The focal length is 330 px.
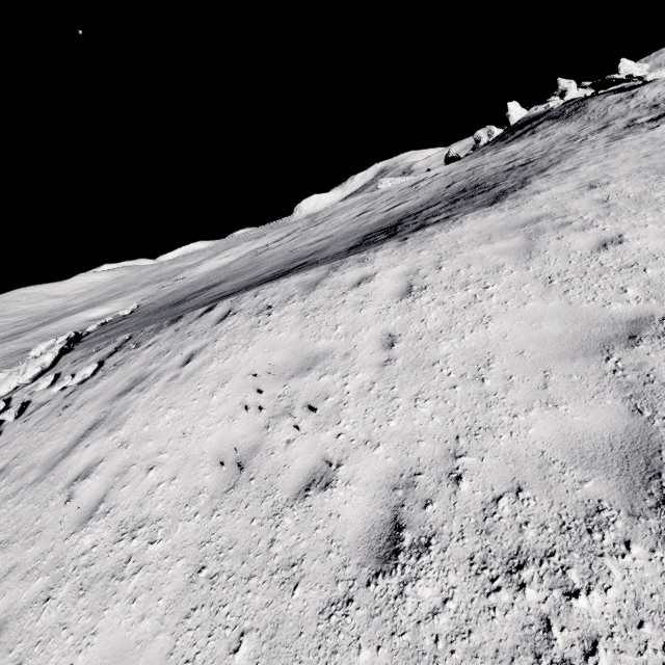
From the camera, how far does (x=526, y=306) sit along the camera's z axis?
4820 mm

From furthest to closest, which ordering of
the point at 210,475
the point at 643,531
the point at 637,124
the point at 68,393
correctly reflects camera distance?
1. the point at 637,124
2. the point at 68,393
3. the point at 210,475
4. the point at 643,531

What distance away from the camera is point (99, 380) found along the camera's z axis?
807 cm

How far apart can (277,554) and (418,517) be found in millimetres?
1412

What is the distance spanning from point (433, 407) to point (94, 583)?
14.2 feet

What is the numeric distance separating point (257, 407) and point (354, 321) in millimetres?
2218

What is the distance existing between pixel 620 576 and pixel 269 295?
22.5 feet

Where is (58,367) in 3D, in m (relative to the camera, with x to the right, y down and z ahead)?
(-8.74, 1.11, 10.62)

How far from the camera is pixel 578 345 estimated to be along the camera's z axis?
12.9ft

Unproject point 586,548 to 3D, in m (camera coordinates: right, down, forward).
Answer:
(1.89, 1.60, 2.47)

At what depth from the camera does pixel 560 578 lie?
7.84 ft

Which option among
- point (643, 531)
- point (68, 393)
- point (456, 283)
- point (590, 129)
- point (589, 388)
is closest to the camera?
point (643, 531)

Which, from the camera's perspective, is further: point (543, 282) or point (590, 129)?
point (590, 129)

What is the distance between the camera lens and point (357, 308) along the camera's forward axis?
620cm

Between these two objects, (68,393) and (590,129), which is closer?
(68,393)

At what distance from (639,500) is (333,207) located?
1126 inches

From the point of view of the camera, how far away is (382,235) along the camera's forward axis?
432 inches

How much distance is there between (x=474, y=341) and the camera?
182 inches

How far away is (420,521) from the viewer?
303 cm

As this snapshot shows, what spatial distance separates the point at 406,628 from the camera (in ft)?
8.11

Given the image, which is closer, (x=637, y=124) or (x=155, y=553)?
(x=155, y=553)

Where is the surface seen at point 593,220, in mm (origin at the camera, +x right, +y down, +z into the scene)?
(4915, -2101, 6254)

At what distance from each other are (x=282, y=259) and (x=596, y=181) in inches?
448
